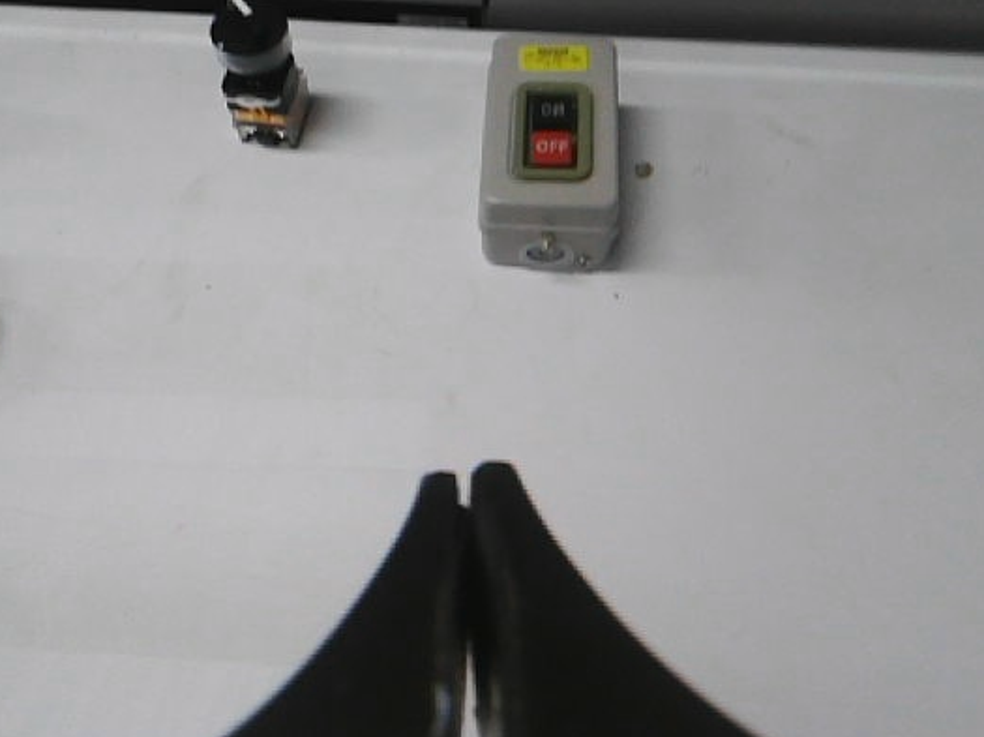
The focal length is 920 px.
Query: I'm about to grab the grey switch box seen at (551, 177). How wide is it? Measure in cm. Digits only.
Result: 5.6
